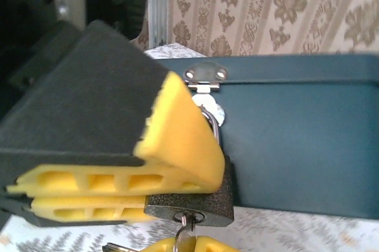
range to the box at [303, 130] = 111mm
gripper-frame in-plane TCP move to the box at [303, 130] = right: 52mm / up: 35mm
